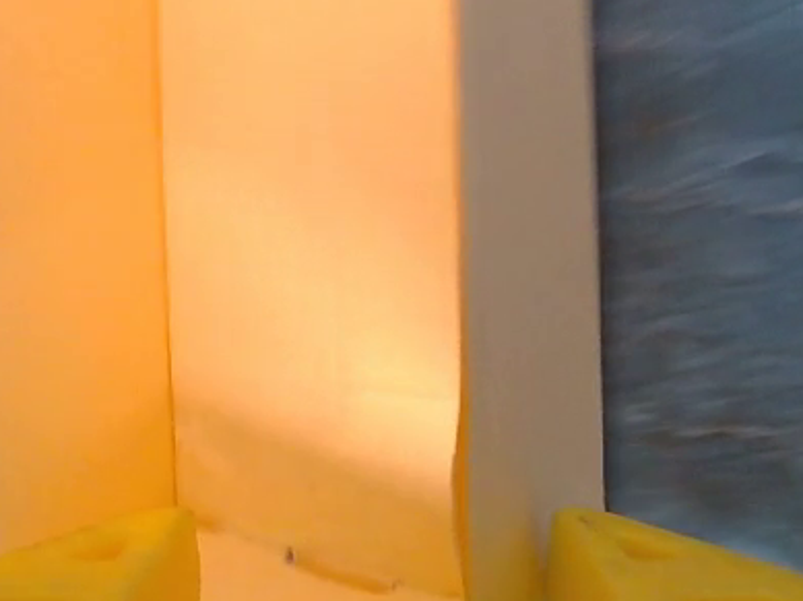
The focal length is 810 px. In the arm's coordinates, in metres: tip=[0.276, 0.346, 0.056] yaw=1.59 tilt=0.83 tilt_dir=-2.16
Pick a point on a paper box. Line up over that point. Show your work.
Paper box: pixel (300, 228)
Where the gripper would land: (536, 471)
Offset right in the image ≈ -0.046 m
Offset up in the image ≈ 0.037 m
Image right, in the arm's axes = (cos(yaw), sin(yaw)) = (cos(1.59), sin(1.59)) = (-0.019, 1.000)
Image up, in the arm's axes = (-sin(yaw), cos(yaw)) = (-1.000, -0.019)
Move = offset right * image right + offset up * image up = -0.046 * (-0.019, 1.000) + 0.037 * (-1.000, -0.019) = (-0.036, -0.047) m
Goal = tip + move = (0.276, 0.346) + (-0.036, -0.047) = (0.240, 0.299) m
Distance to move = sqrt((-0.036)^2 + (-0.047)^2) = 0.059 m
Lined up before moving (within 0.02 m)? 0.059 >= 0.02, so no
